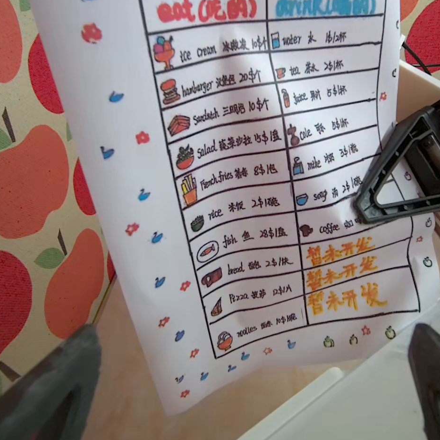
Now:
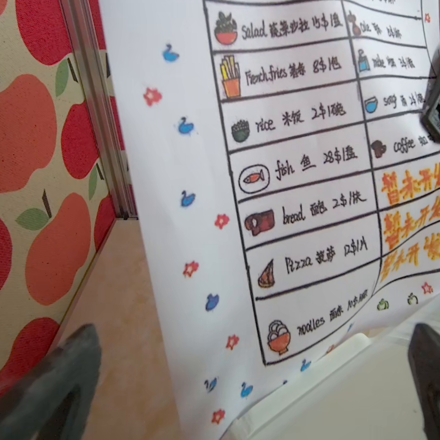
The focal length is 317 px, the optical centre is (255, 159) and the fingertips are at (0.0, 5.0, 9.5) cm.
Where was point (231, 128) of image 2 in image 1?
[190, 224]
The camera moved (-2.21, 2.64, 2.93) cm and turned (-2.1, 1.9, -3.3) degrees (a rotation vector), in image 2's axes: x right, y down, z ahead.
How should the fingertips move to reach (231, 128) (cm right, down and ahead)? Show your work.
Match in image 1: (190, 224)
Lens distortion: small, but non-square pixels can throw off triangulation
Depth by eye ≈ 12.9 cm
Right of the camera = (x - centre x) × depth / focal length = (231 - 255) × 12.9 / 317 = -1.0 cm
Down from the camera = (y - centre y) × depth / focal length = (128 - 159) × 12.9 / 317 = -1.3 cm
From the fingertips = (right, down, depth) - fingertips = (-1.0, -1.3, 12.9) - (0.0, 5.0, 9.5) = (-1.0, -6.3, 3.4) cm
Between the fingers? no
